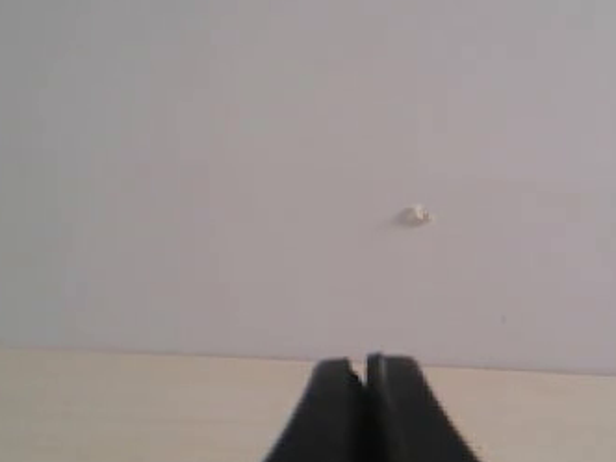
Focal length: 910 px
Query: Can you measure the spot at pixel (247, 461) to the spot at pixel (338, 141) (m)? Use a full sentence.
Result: The Euclidean distance from the spot at pixel (247, 461) to the spot at pixel (338, 141) measures 0.225 m.
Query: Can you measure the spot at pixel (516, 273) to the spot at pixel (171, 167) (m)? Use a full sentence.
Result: The Euclidean distance from the spot at pixel (516, 273) to the spot at pixel (171, 167) measures 0.274 m.
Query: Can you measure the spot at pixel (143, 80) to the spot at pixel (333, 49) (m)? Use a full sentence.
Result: The Euclidean distance from the spot at pixel (143, 80) to the spot at pixel (333, 49) measures 0.131 m.
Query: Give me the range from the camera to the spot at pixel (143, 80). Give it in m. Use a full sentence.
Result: The range from the camera to the spot at pixel (143, 80) is 0.626 m.
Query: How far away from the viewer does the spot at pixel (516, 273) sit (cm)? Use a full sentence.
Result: From the viewpoint of this photo, the spot at pixel (516, 273) is 70.0 cm away.
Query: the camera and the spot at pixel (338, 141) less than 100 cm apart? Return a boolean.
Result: true
